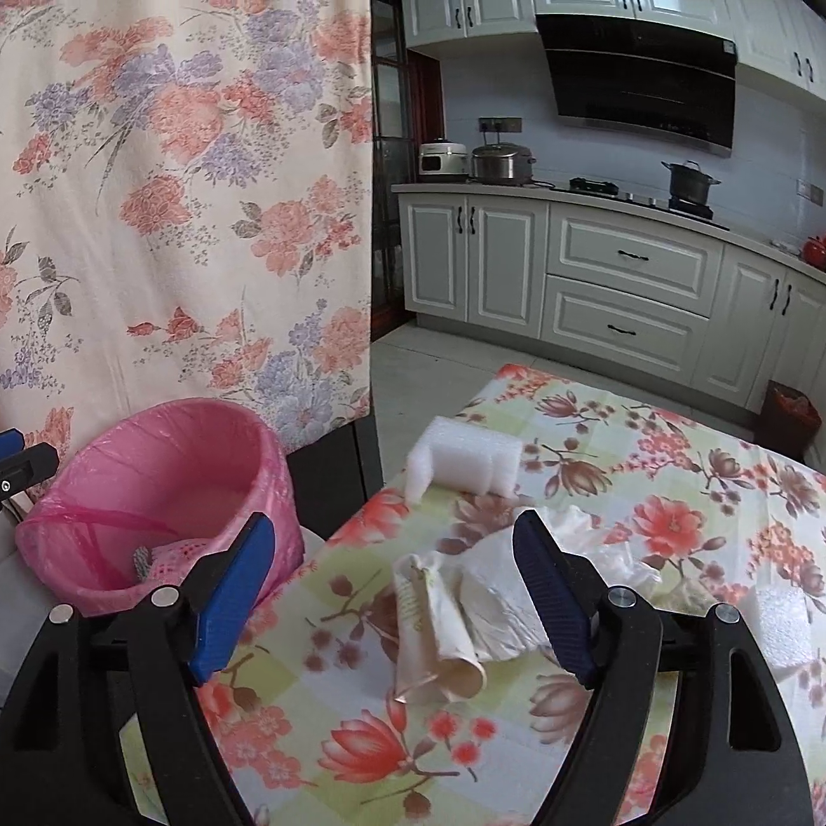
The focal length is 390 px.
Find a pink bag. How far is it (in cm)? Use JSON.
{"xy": [174, 480], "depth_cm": 40.1}
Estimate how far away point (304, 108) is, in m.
0.42
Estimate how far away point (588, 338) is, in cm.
153.2
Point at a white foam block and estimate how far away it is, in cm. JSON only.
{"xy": [453, 454], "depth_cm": 32.2}
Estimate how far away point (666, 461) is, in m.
0.34
